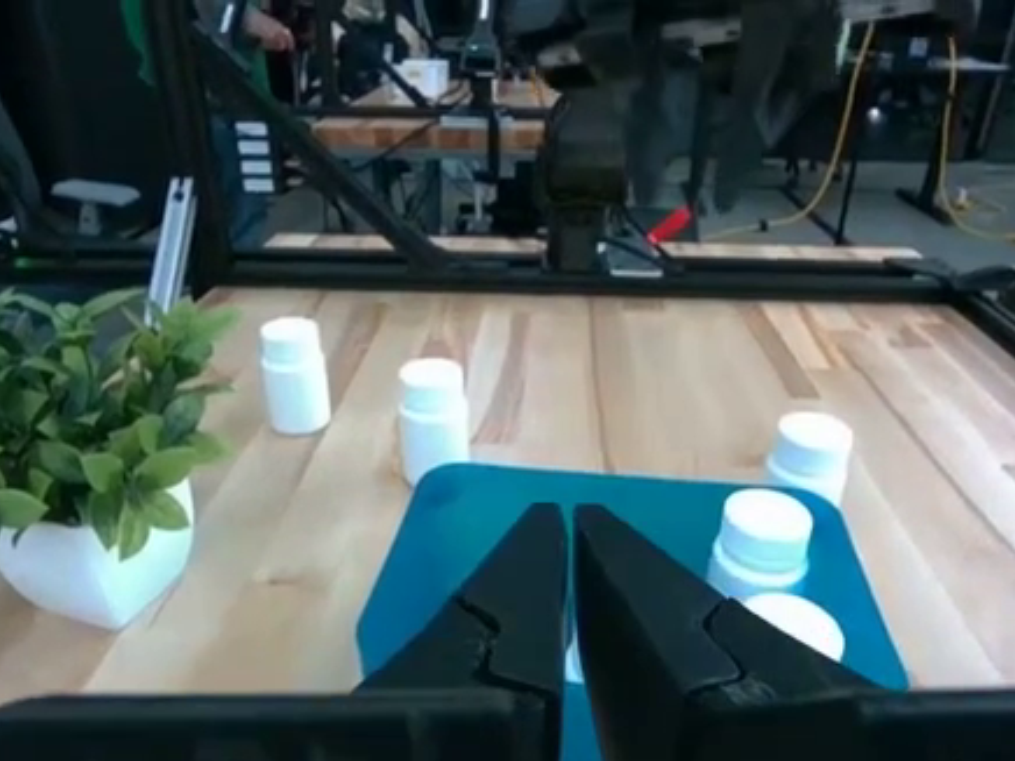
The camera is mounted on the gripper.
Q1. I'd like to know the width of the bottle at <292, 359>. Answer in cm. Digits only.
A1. 4.0

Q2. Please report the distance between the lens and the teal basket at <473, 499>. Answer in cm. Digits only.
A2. 35.4

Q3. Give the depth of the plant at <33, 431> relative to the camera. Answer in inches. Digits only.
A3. 11.9

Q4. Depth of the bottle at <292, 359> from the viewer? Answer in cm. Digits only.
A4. 48.3

